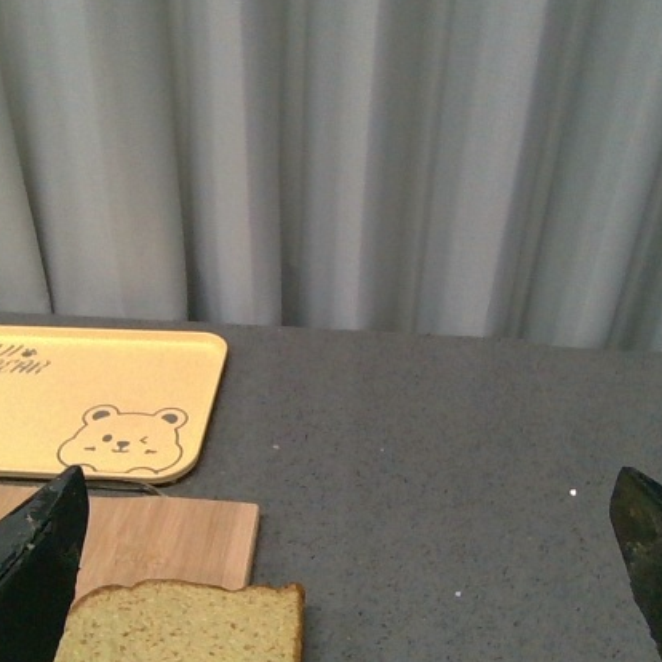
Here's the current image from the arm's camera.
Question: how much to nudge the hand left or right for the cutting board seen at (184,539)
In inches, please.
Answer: left 3.1 inches

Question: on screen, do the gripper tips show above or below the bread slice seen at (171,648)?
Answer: above

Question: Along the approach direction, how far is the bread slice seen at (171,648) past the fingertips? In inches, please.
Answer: 5.7 inches

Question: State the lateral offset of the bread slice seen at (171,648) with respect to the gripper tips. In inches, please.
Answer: left 2.8 inches

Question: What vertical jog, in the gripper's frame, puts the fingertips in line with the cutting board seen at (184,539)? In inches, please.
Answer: down 10.7 inches

